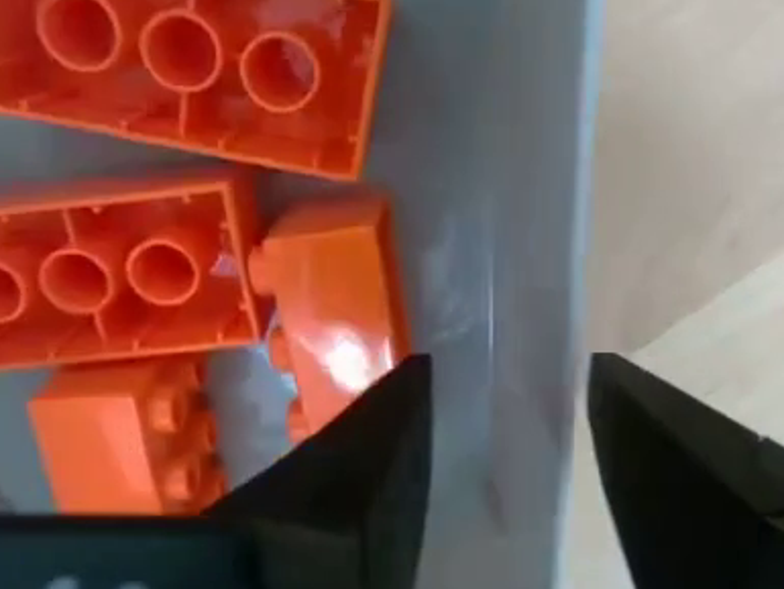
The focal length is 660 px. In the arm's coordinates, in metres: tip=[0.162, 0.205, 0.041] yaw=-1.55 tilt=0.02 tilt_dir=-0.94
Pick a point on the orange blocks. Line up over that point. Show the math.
Orange blocks: pixel (163, 272)
Going straight down, the gripper lands at: (496, 304)
Error right in the picture ≈ -0.062 m
Error up in the picture ≈ 0.013 m
Picture right, in the arm's axes = (cos(yaw), sin(yaw)) = (cos(-1.55), sin(-1.55)) = (0.021, -1.000)
Picture up, in the arm's axes = (-sin(yaw), cos(yaw)) = (1.000, 0.021)
Move = error right × picture right + error up × picture up = -0.062 × (0.021, -1.000) + 0.013 × (1.000, 0.021) = (0.012, 0.062) m
New position = tip + move = (0.162, 0.205) + (0.012, 0.062) = (0.174, 0.267) m
Length of the move = √(0.012² + 0.062²) = 0.063 m
Lined up already (within 0.02 m)? 0.063 ≥ 0.02, so no
